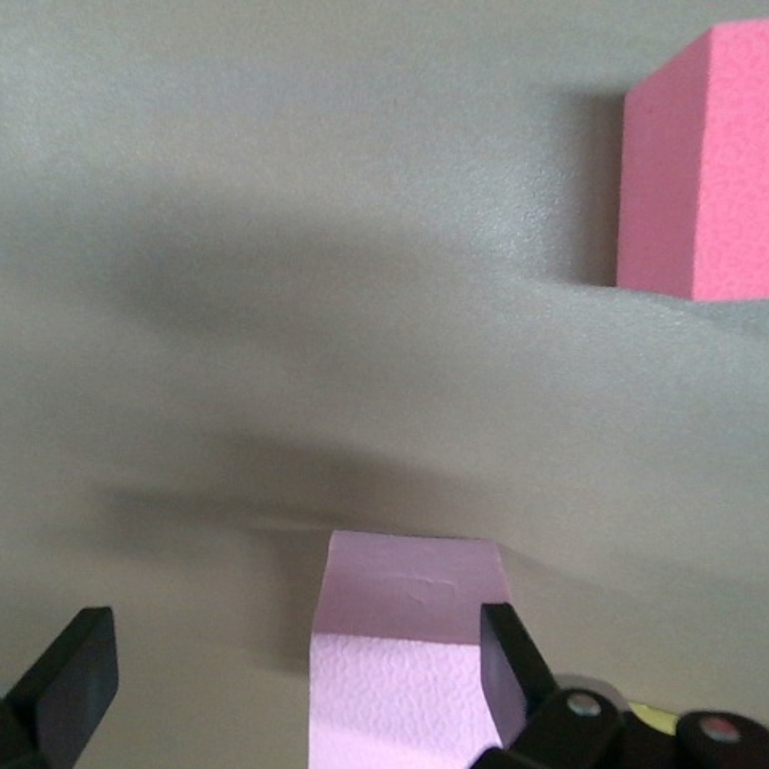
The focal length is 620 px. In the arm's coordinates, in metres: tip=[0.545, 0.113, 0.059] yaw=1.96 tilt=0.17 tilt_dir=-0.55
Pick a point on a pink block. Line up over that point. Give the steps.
Pink block: pixel (737, 128)
Going straight down, the gripper lands at: (332, 514)
Offset right in the image ≈ 0.098 m
Offset up in the image ≈ 0.119 m
Image right, in the arm's axes = (cos(yaw), sin(yaw)) = (cos(1.96), sin(1.96)) = (-0.379, 0.925)
Image up, in the arm's axes = (-sin(yaw), cos(yaw)) = (-0.925, -0.379)
Move = offset right × image right + offset up × image up = 0.098 × (-0.379, 0.925) + 0.119 × (-0.925, -0.379) = (-0.147, 0.046) m
Target = tip + move = (0.545, 0.113) + (-0.147, 0.046) = (0.398, 0.159) m
Length of the move = √((-0.147)² + 0.046²) = 0.154 m
Lined up to begin with (within 0.02 m)? 0.154 ≥ 0.02, so no
